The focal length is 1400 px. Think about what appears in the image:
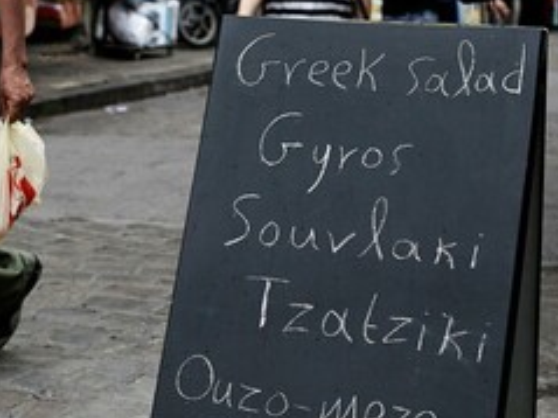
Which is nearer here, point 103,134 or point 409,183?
point 409,183

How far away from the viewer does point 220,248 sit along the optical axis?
3.11 meters

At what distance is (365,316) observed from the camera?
3014 millimetres

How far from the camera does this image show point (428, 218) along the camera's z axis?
9.83ft

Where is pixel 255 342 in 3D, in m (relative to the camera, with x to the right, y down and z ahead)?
(-0.05, 0.29, 3.05)

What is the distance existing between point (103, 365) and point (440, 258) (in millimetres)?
2132

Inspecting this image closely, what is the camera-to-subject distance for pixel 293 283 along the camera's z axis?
3059 mm

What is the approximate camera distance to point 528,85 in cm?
299

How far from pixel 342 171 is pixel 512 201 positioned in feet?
1.25

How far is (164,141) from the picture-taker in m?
10.5

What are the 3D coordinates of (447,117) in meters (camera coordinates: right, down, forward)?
(0.36, -0.20, 3.03)

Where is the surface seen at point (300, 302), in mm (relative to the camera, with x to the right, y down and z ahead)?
(45, 203, 3051)

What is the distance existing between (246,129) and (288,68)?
17 cm

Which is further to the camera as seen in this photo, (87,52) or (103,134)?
(87,52)

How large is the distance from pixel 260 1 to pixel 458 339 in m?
3.53

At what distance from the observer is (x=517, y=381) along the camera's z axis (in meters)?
3.37

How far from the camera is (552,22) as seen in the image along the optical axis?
1014 inches

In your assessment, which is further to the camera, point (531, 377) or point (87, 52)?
point (87, 52)

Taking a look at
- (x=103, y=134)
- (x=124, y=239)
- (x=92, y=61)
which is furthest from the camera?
(x=92, y=61)

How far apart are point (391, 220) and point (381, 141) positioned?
0.59 feet

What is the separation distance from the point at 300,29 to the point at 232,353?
0.75 meters

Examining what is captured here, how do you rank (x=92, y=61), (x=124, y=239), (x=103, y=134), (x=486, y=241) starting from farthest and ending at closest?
1. (x=92, y=61)
2. (x=103, y=134)
3. (x=124, y=239)
4. (x=486, y=241)

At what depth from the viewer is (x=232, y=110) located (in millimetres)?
3173
